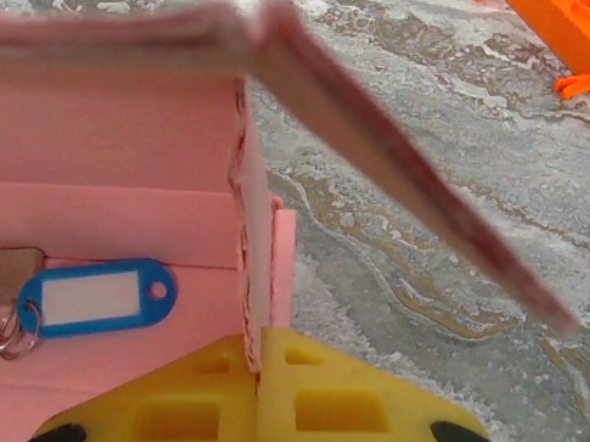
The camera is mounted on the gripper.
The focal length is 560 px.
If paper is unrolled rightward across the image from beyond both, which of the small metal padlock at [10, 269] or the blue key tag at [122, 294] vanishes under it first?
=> the small metal padlock
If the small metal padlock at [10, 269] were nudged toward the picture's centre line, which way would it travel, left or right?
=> right
